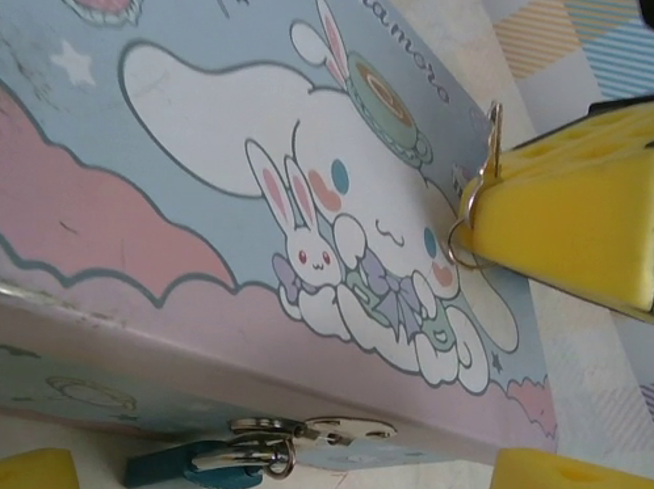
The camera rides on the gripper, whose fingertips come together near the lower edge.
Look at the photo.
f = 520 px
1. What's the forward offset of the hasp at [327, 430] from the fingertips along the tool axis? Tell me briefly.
Around 0.4 inches forward.
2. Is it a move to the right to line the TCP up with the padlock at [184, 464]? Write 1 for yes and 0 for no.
0
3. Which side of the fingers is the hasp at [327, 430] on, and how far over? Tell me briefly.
0.3 inches right.
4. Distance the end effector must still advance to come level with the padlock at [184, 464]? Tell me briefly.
Approx. 0.7 inches.
